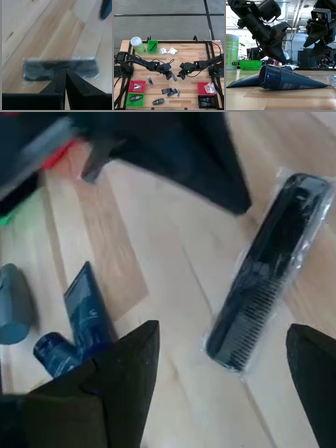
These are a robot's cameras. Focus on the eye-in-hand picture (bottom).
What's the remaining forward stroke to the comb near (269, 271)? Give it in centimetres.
7.8 cm
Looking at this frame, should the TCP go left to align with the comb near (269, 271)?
nope
